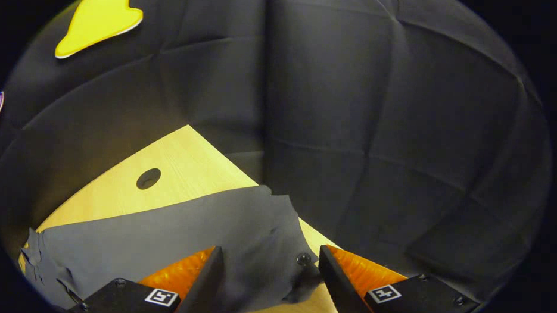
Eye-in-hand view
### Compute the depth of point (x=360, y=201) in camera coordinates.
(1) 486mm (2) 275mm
(1) 486mm

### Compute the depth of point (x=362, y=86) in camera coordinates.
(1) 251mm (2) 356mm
(2) 356mm

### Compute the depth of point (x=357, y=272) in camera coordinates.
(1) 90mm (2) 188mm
(1) 90mm

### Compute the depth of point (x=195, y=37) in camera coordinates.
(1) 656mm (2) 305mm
(2) 305mm

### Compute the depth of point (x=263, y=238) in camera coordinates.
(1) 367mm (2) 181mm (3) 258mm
(2) 181mm

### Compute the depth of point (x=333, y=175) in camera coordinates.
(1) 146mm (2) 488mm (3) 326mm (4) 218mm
(2) 488mm

